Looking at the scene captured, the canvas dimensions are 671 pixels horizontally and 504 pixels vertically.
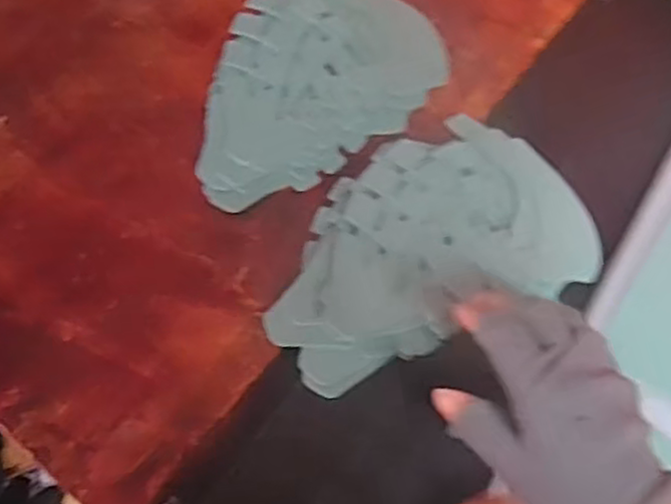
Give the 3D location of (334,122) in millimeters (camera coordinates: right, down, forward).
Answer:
(-1, -95, 541)

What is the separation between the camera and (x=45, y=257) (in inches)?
19.16

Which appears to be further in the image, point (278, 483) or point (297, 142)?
point (297, 142)

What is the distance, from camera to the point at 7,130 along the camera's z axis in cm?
52.1

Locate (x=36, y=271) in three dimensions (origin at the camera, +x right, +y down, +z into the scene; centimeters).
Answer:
(-20.1, 1.3, 48.1)

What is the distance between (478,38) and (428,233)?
0.681 feet

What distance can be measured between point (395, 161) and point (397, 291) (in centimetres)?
10.8

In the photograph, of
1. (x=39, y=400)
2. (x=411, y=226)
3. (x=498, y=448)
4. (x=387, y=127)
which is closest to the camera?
(x=498, y=448)

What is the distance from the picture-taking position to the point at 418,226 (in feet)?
1.639

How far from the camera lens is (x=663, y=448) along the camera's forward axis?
457 millimetres

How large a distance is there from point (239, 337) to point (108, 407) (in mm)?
93

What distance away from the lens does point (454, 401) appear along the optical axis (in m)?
0.393

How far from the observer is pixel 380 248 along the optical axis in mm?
491

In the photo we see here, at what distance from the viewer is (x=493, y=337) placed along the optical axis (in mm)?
384

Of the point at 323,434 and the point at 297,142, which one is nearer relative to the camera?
the point at 323,434

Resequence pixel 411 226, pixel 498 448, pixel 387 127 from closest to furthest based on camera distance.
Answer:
pixel 498 448
pixel 411 226
pixel 387 127

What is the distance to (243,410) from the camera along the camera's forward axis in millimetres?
458

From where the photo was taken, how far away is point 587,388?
366mm

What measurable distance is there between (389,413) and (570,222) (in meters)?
0.182

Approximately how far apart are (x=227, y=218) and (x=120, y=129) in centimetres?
10.8

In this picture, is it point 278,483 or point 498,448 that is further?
point 278,483

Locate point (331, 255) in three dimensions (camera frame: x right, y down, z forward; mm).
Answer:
(-3, 2, 493)

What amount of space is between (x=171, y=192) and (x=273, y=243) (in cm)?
8.2
